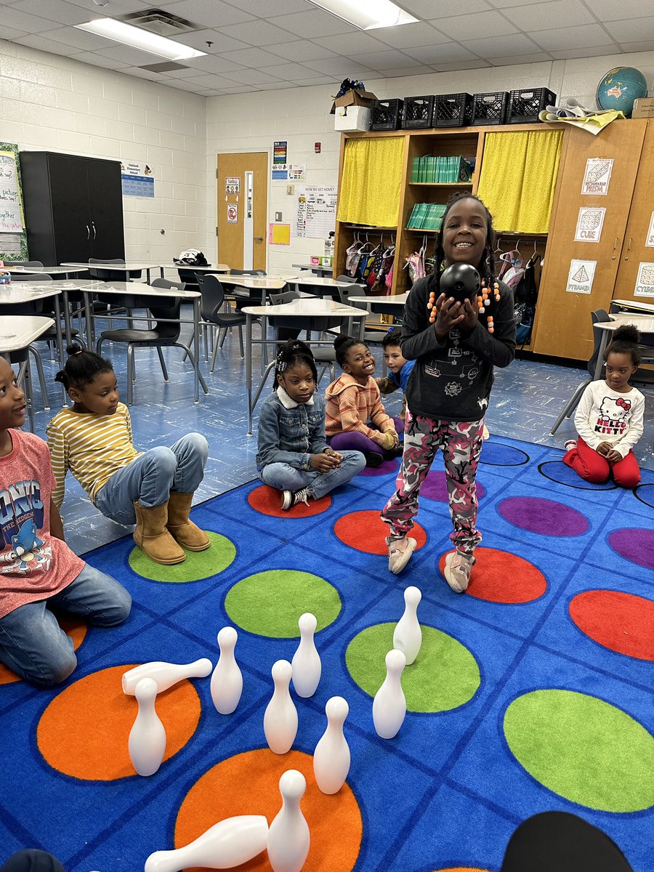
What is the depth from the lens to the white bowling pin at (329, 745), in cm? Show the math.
Edge pixels: (332, 697), (331, 794)
Actual size across the line of sight ≈ 17.7 cm
Apparent size = sqrt((332 - 331)^2 + (794 - 697)^2) = 97 px
Focal length ≈ 590 px
Distance = focal length * actual size / apparent size = 590 * 17.7 / 97 = 107.7 cm
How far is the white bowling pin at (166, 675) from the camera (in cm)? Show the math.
Edge pixels: (121, 680), (211, 671)
Actual size across the line of sight ≈ 20.7 cm
Apparent size = sqrt((211 - 121)^2 + (680 - 671)^2) = 90 px
Distance = focal length * actual size / apparent size = 590 * 20.7 / 90 = 135.7 cm
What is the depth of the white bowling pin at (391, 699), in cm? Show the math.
Edge pixels: (390, 650), (390, 739)
Actual size across the line of sight ≈ 18.4 cm
Apparent size = 739 - 650 = 89 px
Distance = focal length * actual size / apparent size = 590 * 18.4 / 89 = 122.0 cm
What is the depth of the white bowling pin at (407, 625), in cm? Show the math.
Edge pixels: (412, 586), (407, 664)
Actual size across the line of sight ≈ 19.2 cm
Apparent size = sqrt((412 - 407)^2 + (664 - 586)^2) = 78 px
Distance = focal length * actual size / apparent size = 590 * 19.2 / 78 = 145.2 cm
